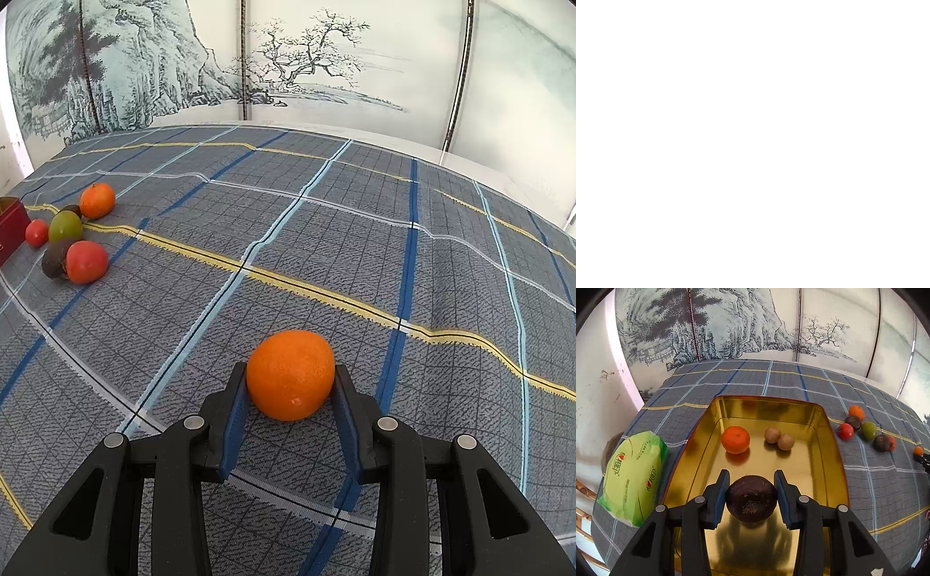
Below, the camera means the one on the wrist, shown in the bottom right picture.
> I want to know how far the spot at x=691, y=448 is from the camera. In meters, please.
About 0.155 m.
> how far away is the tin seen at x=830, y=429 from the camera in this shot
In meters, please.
I'd estimate 0.160 m.
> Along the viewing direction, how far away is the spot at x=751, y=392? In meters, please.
About 0.310 m from the camera.
